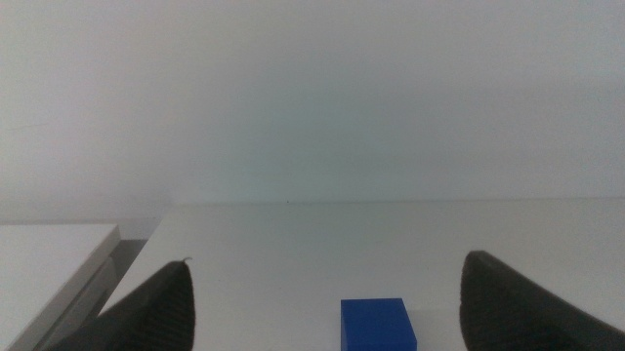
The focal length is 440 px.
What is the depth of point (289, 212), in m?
0.632
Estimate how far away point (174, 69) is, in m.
0.584
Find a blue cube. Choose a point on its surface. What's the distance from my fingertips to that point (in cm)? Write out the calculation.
Where the fingertips would meet: at (327, 290), depth ≈ 11.9 cm
Blue cube: at (376, 328), depth ≈ 33.4 cm
Forward = object depth − fingertip depth = 33.4 − 11.9 = 21.5 cm
Right of the fingertips ≈ 4.4 cm
Down from the fingertips ≈ 8.4 cm
Total distance = √(forward² + right² + down²) = √(21.5² + 4.4² + 8.4²) = 23.5 cm
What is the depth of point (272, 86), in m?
0.591
